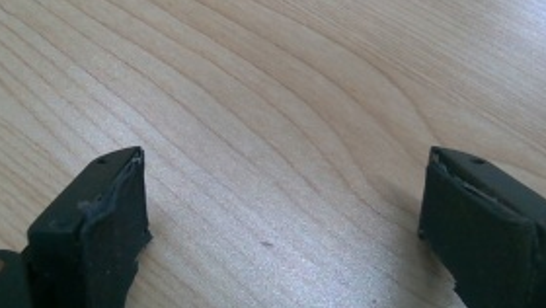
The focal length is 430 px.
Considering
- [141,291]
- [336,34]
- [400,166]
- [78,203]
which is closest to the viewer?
[78,203]

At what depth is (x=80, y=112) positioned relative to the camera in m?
0.121

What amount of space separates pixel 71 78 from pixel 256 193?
0.068 meters

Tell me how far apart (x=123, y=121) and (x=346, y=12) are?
0.270 ft

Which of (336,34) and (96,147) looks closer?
(96,147)

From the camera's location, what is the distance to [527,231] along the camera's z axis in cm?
6.4

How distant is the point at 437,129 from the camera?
0.125m

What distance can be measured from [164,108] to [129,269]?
57mm

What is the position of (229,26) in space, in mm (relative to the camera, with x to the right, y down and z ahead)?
(-15, -43, 140)

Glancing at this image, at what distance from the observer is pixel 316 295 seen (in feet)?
0.331

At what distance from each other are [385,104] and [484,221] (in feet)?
0.201

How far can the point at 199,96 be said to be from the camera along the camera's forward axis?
126mm

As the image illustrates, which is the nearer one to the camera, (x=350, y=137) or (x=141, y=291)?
(x=141, y=291)

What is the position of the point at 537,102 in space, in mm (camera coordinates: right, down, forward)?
(80, -16, 132)

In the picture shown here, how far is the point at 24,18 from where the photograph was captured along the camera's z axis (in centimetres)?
13.7

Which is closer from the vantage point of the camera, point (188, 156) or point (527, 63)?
point (188, 156)

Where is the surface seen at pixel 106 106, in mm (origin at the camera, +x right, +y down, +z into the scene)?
(-49, -14, 122)

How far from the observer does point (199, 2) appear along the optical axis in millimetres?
145

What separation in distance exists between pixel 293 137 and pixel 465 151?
0.049 meters

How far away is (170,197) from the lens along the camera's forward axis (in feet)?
0.361

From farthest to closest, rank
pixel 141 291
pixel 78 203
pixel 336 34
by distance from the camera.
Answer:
pixel 336 34 > pixel 141 291 > pixel 78 203

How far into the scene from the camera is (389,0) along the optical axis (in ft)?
0.490
